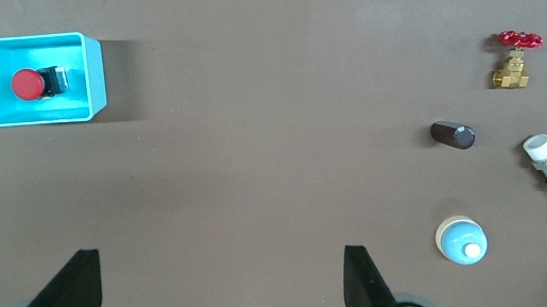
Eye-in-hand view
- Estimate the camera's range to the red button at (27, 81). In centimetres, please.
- 48.8 centimetres.
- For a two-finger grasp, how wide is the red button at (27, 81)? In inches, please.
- 1.5 inches.
